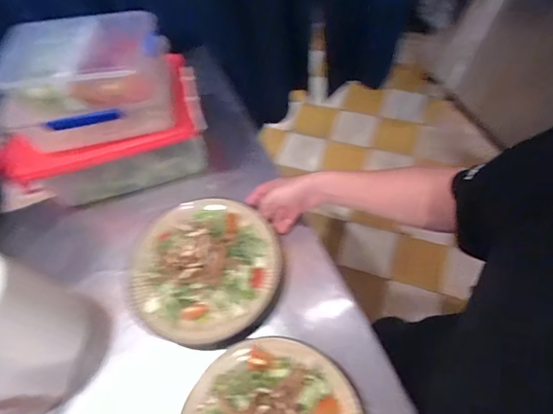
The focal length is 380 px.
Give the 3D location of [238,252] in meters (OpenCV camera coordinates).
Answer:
(-0.060, 0.073, 0.616)

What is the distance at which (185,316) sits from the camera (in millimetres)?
591

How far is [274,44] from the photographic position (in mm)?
1588

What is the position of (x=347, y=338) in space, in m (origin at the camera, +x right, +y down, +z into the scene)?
(0.110, 0.201, 0.581)

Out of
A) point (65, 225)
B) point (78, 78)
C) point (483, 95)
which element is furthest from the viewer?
point (483, 95)

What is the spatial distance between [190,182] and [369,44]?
125.2 cm

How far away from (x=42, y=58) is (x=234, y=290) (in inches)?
16.44

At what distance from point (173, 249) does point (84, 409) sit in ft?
0.835

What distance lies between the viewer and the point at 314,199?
58.7 centimetres

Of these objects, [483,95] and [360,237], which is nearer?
[483,95]

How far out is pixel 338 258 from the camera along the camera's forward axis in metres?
1.567

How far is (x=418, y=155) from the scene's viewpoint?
5.234 feet

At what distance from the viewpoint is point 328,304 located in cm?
60.7

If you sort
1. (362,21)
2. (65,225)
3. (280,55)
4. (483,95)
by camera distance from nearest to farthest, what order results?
(65,225)
(483,95)
(362,21)
(280,55)

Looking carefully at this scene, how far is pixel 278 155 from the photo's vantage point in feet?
5.314

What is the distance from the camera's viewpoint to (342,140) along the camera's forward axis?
5.259ft

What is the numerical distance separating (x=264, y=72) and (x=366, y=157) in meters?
0.608

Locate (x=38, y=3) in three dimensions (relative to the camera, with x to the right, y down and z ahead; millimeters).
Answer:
(-536, -462, 863)

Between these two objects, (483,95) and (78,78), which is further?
(483,95)

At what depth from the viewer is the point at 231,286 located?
590 mm

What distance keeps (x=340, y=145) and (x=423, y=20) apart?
56.6 centimetres

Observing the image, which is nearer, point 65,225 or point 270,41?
point 65,225

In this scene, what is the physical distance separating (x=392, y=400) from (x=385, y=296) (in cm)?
80.5
